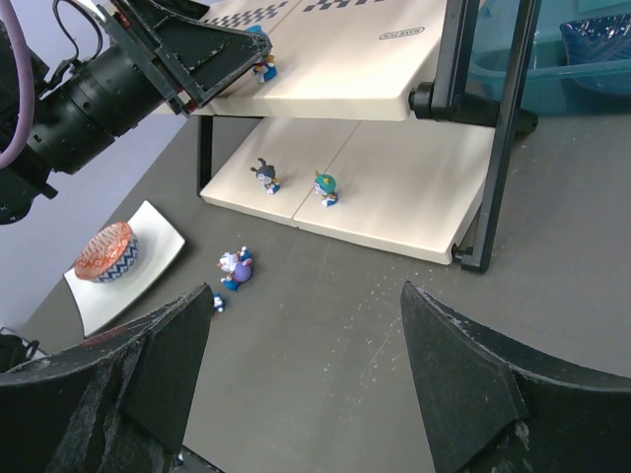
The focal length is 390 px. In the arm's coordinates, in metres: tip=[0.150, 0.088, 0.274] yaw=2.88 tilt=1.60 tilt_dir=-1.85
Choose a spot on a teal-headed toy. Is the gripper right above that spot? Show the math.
Teal-headed toy: pixel (325, 182)
Going straight down, the gripper lands at: (436, 451)
Gap right in the picture ≈ -0.064 m
Gap up in the picture ≈ 0.307 m
Picture right, in the arm's axes = (cos(yaw), sin(yaw)) = (cos(2.88), sin(2.88)) = (-0.966, 0.259)
Picture up, in the arm's axes = (-sin(yaw), cos(yaw)) = (-0.259, -0.966)
Move = gap right · picture right + gap up · picture up = -0.064 · (-0.966, 0.259) + 0.307 · (-0.259, -0.966) = (-0.018, -0.313) m
Target = tip + move = (0.150, 0.088) + (-0.018, -0.313) = (0.132, -0.225) m
Distance to move = √((-0.018)² + (-0.313)²) = 0.314 m
Lined up (within 0.02 m)? 0.314 ≥ 0.02, so no
